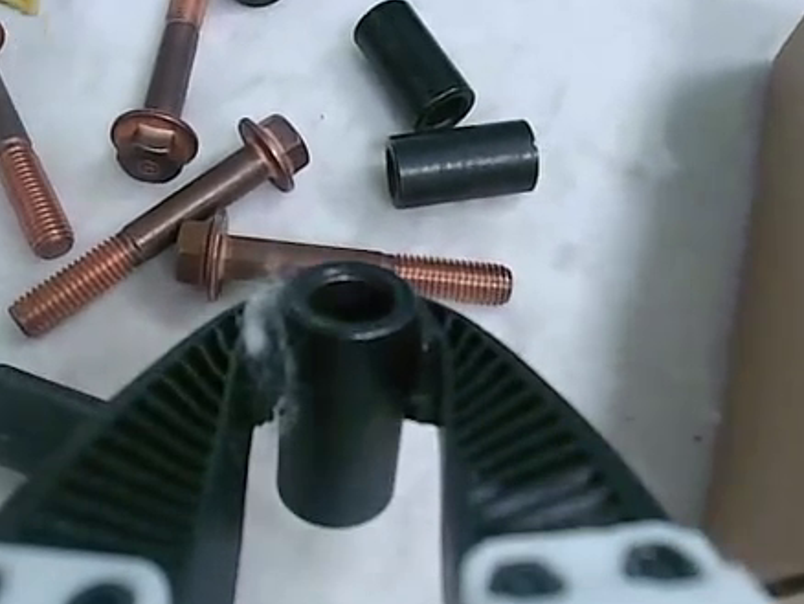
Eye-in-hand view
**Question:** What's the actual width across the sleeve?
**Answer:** 28 mm

